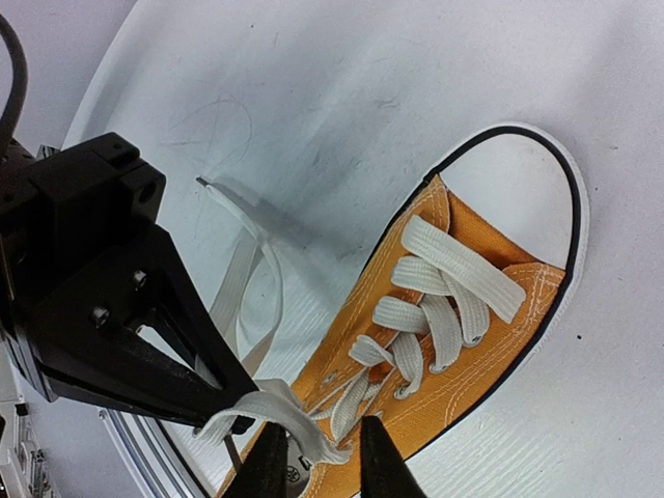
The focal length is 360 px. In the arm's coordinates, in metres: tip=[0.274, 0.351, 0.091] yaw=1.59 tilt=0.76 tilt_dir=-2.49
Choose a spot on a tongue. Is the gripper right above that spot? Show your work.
Tongue: pixel (490, 238)
Where the gripper would land: (375, 398)
Offset right in the picture ≈ 0.041 m
Offset up in the picture ≈ 0.058 m
Picture right, in the arm's axes = (cos(yaw), sin(yaw)) = (cos(1.59), sin(1.59)) = (-0.019, 1.000)
Picture up, in the arm's axes = (-sin(yaw), cos(yaw)) = (-1.000, -0.019)
Move = offset right × picture right + offset up × picture up = 0.041 × (-0.019, 1.000) + 0.058 × (-1.000, -0.019) = (-0.059, 0.040) m
New position = tip + move = (0.274, 0.351) + (-0.059, 0.040) = (0.215, 0.391) m
Distance to move = √((-0.059)² + 0.040²) = 0.071 m
Lined up (within 0.02 m)? 0.071 ≥ 0.02, so no
